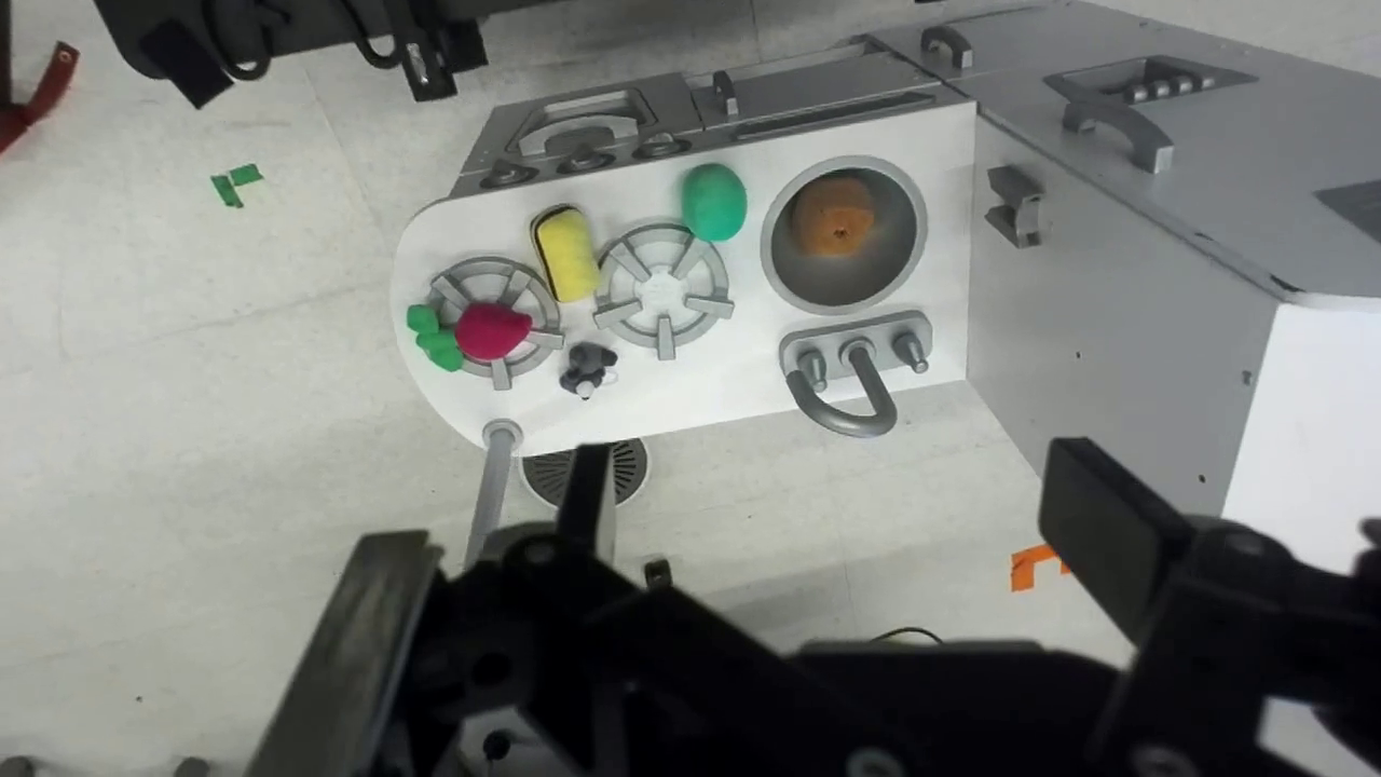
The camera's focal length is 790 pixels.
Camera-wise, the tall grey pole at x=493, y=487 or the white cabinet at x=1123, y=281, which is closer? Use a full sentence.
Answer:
Between the tall grey pole at x=493, y=487 and the white cabinet at x=1123, y=281, the lens is nearest to the white cabinet.
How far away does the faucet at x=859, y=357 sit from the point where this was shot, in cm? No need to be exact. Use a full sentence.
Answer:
The faucet at x=859, y=357 has a depth from the camera of 84 cm.
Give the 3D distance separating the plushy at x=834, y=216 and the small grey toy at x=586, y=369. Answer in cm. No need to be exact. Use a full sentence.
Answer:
The segment joining the plushy at x=834, y=216 and the small grey toy at x=586, y=369 has a length of 29 cm.
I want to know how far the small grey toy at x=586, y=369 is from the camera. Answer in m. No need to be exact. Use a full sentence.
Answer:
Seen from the camera, the small grey toy at x=586, y=369 lies at a depth of 0.82 m.
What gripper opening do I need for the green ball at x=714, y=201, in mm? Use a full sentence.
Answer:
In reality, the green ball at x=714, y=201 is 61 mm wide.
